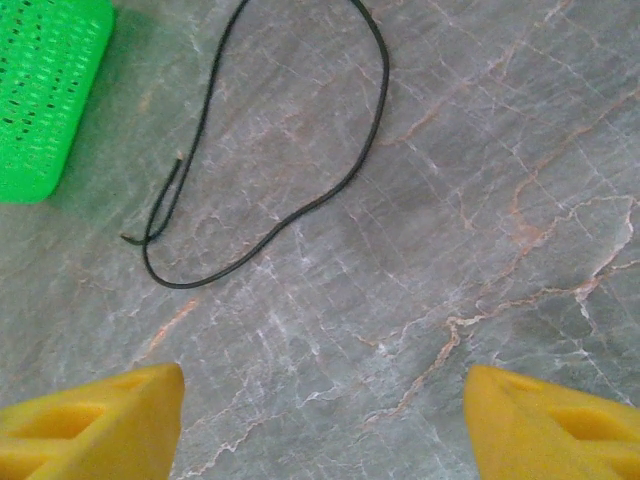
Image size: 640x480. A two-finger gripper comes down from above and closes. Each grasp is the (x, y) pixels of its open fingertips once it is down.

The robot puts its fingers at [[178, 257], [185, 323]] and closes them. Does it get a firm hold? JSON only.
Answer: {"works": false, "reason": "misses"}

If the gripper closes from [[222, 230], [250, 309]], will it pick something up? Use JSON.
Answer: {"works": true}

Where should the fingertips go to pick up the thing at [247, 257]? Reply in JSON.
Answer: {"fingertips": [[225, 250], [238, 292]]}

